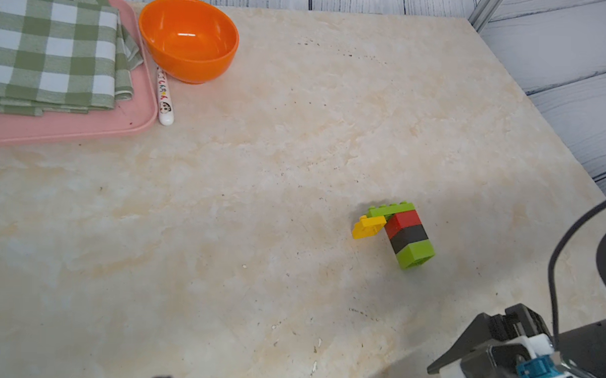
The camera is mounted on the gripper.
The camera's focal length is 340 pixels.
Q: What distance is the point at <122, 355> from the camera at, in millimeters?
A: 284 millimeters
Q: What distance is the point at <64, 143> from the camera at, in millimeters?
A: 357 millimeters
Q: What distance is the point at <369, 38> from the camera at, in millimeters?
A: 616 millimeters
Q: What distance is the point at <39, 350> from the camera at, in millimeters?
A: 272 millimeters
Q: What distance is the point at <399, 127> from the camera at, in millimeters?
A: 523 millimeters
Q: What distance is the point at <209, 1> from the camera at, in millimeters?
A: 532 millimeters
